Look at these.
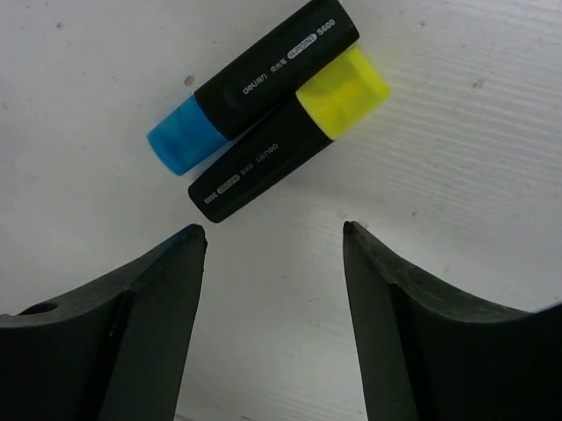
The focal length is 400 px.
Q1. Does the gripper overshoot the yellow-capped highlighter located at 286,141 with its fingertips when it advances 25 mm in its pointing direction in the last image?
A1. no

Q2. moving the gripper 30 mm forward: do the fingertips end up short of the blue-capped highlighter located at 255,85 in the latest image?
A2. yes

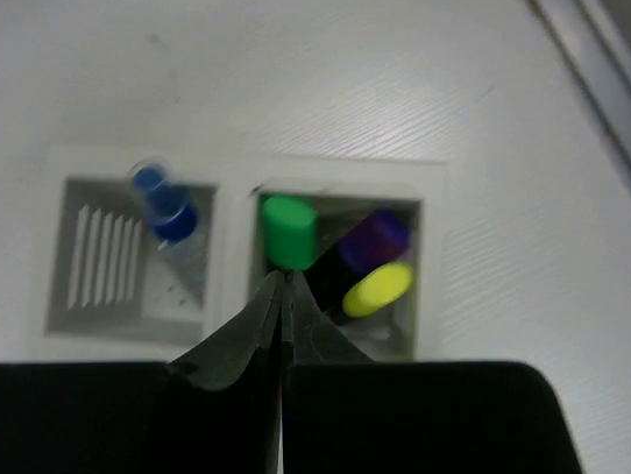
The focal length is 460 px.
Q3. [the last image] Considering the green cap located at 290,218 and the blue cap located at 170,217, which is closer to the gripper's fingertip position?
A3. the green cap

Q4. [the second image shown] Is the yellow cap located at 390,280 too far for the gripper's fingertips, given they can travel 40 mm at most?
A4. yes

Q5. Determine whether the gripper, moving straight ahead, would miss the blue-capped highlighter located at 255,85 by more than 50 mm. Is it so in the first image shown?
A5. no

